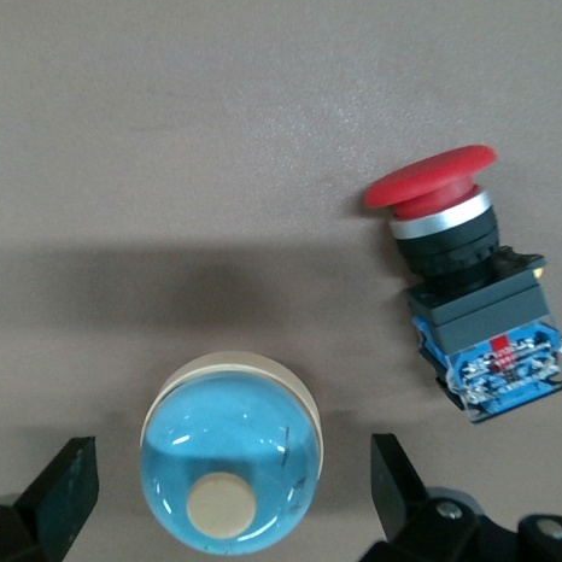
Operator: What lateral and vertical jog brings the TCP onto the line toward the red-capped push button at (437, 182)? Roughly is fine.
Robot: 57 mm to the right, then 88 mm up.
